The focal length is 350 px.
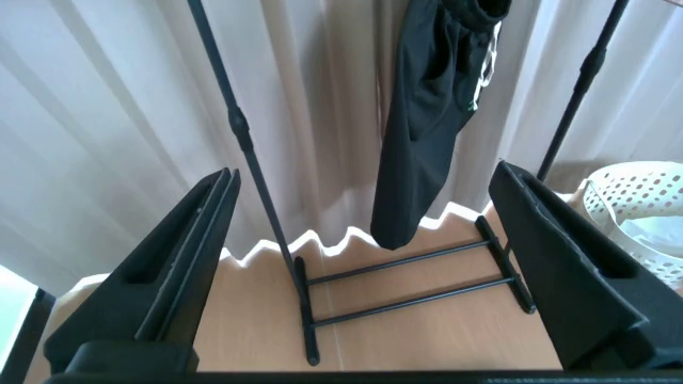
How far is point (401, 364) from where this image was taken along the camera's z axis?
1127 millimetres

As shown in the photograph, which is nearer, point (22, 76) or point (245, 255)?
point (22, 76)

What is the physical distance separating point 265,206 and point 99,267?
93.1 cm

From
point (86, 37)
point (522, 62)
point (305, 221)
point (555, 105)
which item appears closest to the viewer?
point (86, 37)

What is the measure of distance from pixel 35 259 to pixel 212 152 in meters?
0.809

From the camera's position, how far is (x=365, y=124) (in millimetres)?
1001

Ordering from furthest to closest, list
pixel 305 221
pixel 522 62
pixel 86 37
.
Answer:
1. pixel 305 221
2. pixel 522 62
3. pixel 86 37

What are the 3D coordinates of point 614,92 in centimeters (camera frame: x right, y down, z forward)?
(89.9, -32.3, 111.9)

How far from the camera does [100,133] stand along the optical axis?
0.904 metres

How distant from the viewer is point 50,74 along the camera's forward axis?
0.766 meters

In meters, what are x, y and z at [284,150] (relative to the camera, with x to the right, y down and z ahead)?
(-0.156, -0.124, 1.057)

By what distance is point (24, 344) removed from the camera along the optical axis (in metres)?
1.254

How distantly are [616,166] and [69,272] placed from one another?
199.9 cm

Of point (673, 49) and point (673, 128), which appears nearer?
point (673, 49)

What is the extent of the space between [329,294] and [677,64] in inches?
53.60

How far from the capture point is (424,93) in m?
0.537

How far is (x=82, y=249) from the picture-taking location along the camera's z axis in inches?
49.09

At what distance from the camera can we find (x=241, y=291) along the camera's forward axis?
1.380 meters

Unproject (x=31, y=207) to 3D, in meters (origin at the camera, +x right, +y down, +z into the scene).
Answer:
(-0.913, 0.047, 1.046)

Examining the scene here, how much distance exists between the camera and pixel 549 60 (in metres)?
1.023

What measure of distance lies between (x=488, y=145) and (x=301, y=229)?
2.463 feet

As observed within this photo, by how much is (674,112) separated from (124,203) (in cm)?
193.3

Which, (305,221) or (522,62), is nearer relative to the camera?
(522,62)
